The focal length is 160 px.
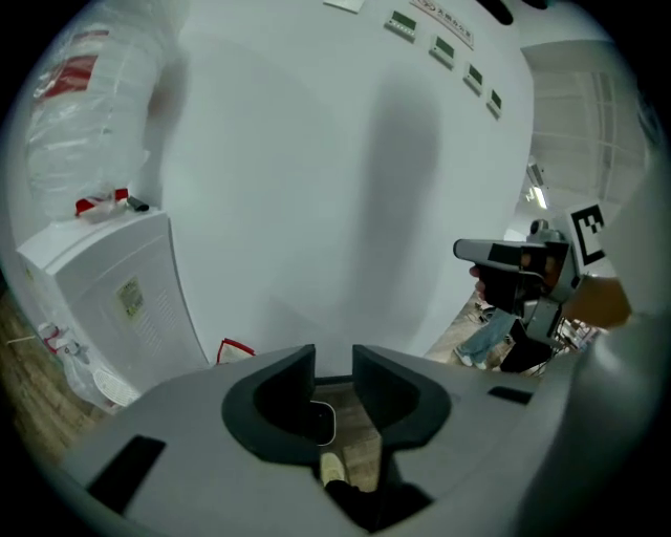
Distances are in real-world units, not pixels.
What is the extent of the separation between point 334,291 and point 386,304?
0.21m

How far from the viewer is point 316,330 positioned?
541mm

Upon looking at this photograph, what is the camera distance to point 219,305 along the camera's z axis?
0.41 meters

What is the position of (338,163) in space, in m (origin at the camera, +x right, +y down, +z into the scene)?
(0.006, -0.224, 0.299)

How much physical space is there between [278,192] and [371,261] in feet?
0.98

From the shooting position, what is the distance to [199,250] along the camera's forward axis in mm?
316

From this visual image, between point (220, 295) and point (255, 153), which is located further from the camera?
point (220, 295)

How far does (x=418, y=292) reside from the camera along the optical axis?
55.9 cm

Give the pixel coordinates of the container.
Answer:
(319,421)

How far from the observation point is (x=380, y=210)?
0.37 metres

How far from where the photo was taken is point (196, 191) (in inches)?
10.03

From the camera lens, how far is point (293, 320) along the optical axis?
49.1 cm

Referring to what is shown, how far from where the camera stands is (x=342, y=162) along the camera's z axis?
299 millimetres

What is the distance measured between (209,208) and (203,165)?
93 millimetres

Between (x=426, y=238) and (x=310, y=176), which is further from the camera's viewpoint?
(x=426, y=238)

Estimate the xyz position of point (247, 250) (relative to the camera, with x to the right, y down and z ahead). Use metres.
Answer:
(-0.208, -0.044, 0.348)

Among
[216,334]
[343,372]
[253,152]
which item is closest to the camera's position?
[253,152]

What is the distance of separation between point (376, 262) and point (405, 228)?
0.13 m
